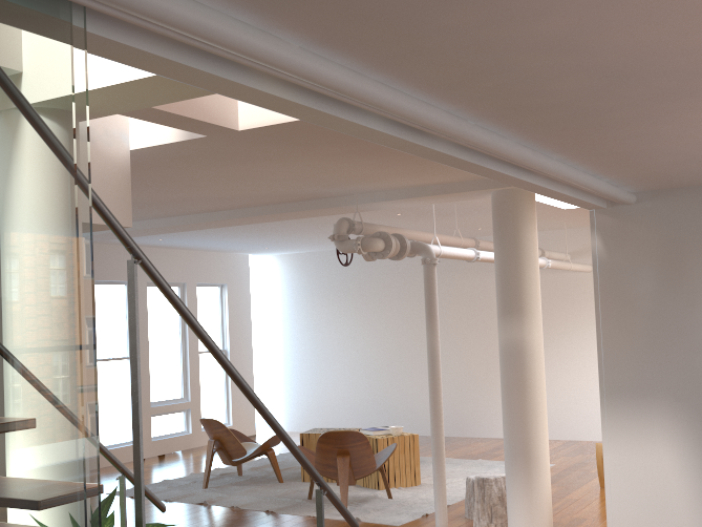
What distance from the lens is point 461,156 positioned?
11.5 ft

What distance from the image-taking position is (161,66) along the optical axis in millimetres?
2067

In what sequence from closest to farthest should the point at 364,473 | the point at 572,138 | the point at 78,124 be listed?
the point at 78,124
the point at 572,138
the point at 364,473

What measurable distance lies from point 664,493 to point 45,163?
450cm

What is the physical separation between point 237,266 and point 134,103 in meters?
10.6

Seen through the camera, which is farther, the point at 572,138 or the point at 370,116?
the point at 572,138

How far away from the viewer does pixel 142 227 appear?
28.3ft

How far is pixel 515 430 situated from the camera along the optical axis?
6935 millimetres

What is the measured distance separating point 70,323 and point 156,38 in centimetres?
70

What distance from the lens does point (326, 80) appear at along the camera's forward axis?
2.32m

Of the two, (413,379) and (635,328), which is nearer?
(635,328)

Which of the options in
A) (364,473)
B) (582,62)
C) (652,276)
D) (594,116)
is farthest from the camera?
(364,473)

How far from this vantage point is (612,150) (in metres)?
3.93

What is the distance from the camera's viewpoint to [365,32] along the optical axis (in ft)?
7.07

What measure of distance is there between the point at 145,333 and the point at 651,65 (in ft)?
34.1

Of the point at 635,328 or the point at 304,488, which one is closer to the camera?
the point at 635,328

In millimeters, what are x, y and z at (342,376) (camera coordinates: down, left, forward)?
(1716, 132, 14138)

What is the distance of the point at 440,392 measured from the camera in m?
7.32

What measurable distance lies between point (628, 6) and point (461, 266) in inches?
443

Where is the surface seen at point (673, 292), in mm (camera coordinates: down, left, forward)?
(160, -1768, 5230)

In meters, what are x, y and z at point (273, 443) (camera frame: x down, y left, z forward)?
(1.91, 0.83, 9.81)

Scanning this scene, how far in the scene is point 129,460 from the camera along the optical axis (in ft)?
38.7

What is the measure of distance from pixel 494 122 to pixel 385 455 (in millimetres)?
5860
